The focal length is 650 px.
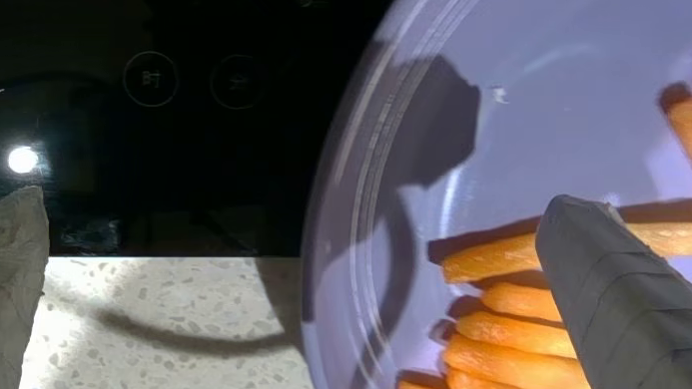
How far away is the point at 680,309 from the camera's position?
98 millimetres

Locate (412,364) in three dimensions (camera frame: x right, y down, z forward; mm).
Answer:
(18, 47, 182)

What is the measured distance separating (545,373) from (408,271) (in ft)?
0.161

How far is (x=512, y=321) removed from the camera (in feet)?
0.594

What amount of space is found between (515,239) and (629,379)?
8.0cm

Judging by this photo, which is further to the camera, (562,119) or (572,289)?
(562,119)

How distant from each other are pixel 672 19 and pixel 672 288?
94 millimetres

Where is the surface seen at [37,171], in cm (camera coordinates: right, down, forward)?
(-7.3, -0.6, 14.5)

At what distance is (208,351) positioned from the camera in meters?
0.180

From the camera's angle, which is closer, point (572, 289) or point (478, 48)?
point (572, 289)

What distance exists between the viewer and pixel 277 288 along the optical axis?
0.588 ft

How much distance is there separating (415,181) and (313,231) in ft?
0.122

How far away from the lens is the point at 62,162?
0.480 ft

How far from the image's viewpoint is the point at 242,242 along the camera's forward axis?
165mm

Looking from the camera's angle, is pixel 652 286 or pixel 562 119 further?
pixel 562 119

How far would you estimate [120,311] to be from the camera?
16.9 centimetres

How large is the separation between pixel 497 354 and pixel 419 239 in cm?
3.9

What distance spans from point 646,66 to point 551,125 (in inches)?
1.02

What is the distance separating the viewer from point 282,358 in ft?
0.615

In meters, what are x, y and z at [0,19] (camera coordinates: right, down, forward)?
(-0.074, -0.038, 0.134)

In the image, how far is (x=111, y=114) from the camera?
14.6 cm
